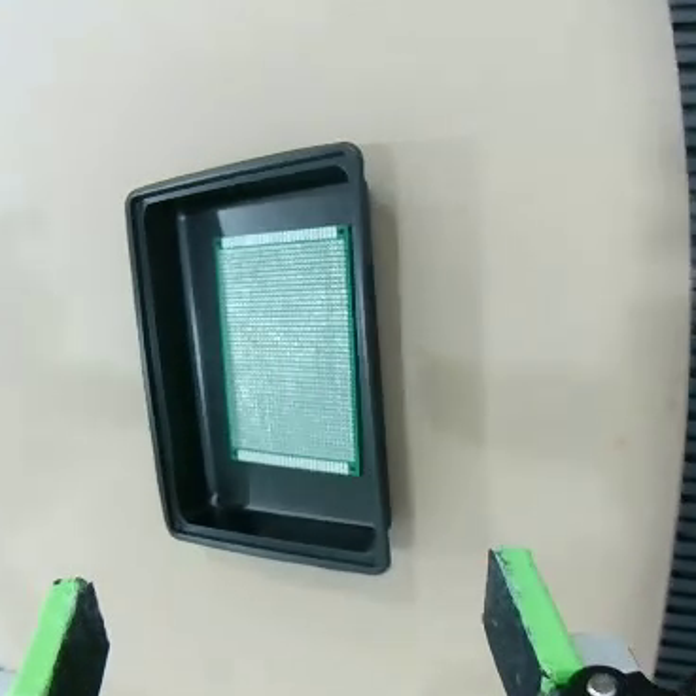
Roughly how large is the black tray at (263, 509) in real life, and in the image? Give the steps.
True size ≈ 19.0 cm
Edges: (244, 162), (274, 557)
Size in the image = √((274 - 244)² + (557 - 162)²) = 396 px
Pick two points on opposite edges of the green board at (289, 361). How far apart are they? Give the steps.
True size ≈ 11.9 cm
Edges: (281, 232), (297, 468)
Size in the image = √((297 - 281)² + (468 - 232)²) = 237 px
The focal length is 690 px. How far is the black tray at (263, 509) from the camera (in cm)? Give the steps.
Depth = focal length × true size / size in the image = 690 × 19.0 / 396 = 33.1 cm
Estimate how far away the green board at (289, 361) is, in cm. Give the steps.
Depth = focal length × true size / size in the image = 690 × 11.9 / 237 = 34.6 cm
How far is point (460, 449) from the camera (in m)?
0.304
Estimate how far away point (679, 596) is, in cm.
24.2
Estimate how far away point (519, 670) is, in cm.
11.3
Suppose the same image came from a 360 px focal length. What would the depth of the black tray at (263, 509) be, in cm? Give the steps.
Depth = focal length × true size / size in the image = 360 × 19.0 / 396 = 17.3 cm
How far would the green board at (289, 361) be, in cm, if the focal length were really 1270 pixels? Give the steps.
Depth = focal length × true size / size in the image = 1270 × 11.9 / 237 = 63.8 cm
